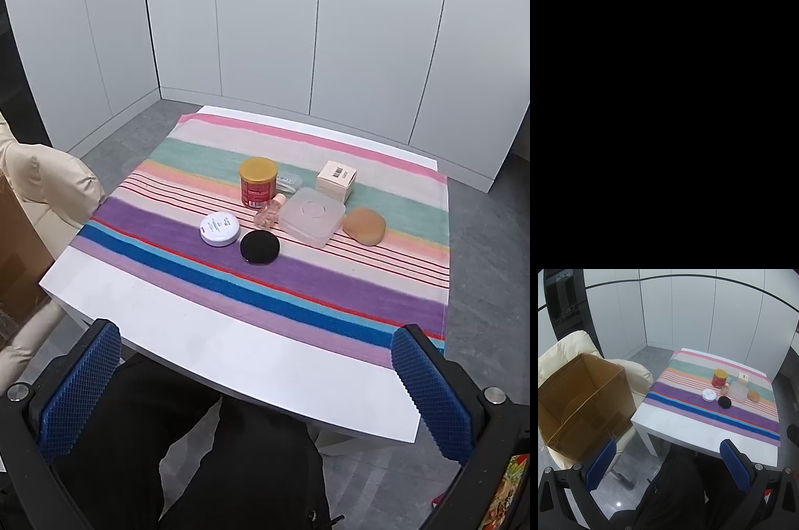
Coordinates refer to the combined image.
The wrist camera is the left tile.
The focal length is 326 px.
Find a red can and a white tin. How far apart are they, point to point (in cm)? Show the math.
Red can: pixel (257, 181), depth ≈ 45.4 cm
White tin: pixel (219, 228), depth ≈ 45.3 cm
Gap in the image plane ≈ 8.5 cm
Depth gap = 45.4 - 45.3 = 0.1 cm
Total distance = √(gap in the image plane² + depth gap²) = √(8.5² + 0.1²) = 8.5 cm
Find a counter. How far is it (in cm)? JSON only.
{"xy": [199, 351], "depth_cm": 35.4}
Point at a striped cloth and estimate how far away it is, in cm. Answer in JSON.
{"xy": [305, 288], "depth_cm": 40.6}
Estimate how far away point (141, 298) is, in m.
0.398
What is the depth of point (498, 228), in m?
1.050
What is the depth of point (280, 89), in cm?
137.7
